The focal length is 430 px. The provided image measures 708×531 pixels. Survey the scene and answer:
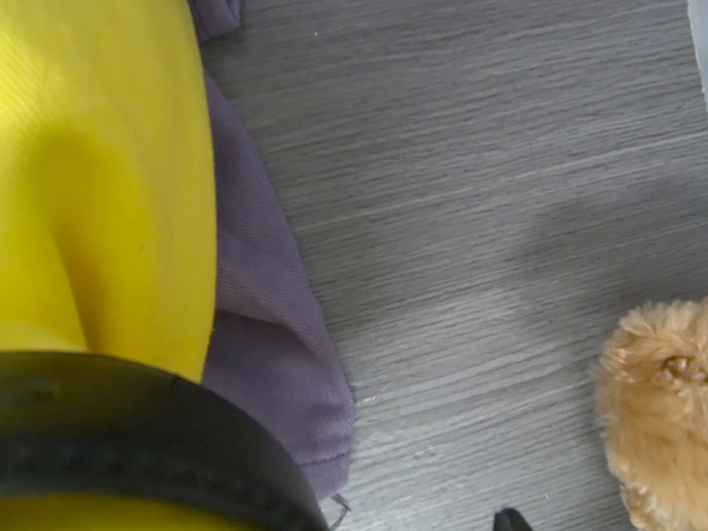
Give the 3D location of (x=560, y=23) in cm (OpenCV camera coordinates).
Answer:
(9.3, -10.1, 18.7)

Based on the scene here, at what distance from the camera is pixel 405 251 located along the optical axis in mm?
179

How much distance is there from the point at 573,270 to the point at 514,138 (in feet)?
0.196

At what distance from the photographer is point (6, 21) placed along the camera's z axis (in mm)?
92

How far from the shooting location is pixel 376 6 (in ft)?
0.605

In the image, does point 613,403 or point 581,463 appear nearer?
point 613,403

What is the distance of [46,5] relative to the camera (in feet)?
0.321

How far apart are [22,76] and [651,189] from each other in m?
0.220

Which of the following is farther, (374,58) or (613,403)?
(374,58)

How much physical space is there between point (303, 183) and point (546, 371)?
0.127 m

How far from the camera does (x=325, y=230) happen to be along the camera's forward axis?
17.9 cm

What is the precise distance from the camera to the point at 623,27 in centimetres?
18.9

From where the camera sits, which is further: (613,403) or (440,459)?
(440,459)

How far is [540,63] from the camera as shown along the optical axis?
7.30 inches

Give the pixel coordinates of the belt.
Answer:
(106, 428)

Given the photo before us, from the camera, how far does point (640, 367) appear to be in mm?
122

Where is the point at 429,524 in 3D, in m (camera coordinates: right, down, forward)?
(0.032, 0.101, 0.173)

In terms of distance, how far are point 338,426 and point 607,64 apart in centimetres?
19.0
